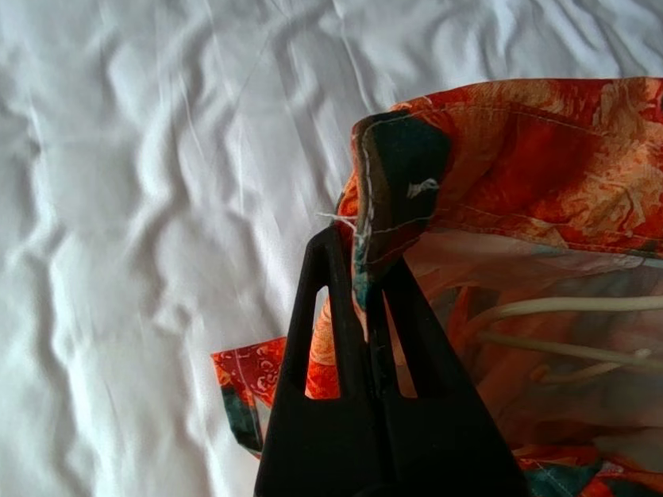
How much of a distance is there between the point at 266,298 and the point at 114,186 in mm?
121

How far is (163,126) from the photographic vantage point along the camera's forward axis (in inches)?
13.68

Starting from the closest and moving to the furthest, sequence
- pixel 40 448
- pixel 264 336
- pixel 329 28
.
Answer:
pixel 40 448 < pixel 264 336 < pixel 329 28

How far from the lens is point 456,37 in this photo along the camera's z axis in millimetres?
435

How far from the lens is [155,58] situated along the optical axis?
1.181 ft

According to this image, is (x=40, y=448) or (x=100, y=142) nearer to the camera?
(x=40, y=448)

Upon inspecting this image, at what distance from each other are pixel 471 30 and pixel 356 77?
116mm

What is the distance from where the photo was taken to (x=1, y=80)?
32.6 centimetres

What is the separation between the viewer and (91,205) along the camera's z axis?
31.8 centimetres

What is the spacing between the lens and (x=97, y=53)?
1.148ft

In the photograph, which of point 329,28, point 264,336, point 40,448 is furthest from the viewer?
point 329,28

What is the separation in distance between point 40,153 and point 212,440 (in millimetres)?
209

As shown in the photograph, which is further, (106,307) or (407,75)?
(407,75)

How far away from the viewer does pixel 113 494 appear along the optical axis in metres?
0.27

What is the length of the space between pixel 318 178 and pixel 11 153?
0.20 meters

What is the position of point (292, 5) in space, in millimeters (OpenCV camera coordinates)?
(-32, -188, 405)

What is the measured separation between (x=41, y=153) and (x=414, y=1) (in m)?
0.31

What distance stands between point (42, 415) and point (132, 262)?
0.330ft

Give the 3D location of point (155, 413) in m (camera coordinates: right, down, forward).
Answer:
(-0.103, 0.095, 0.289)

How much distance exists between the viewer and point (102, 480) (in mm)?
270

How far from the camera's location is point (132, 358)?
11.66 inches

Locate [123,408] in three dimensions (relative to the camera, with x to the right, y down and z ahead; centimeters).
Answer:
(-12.0, 9.1, 28.5)
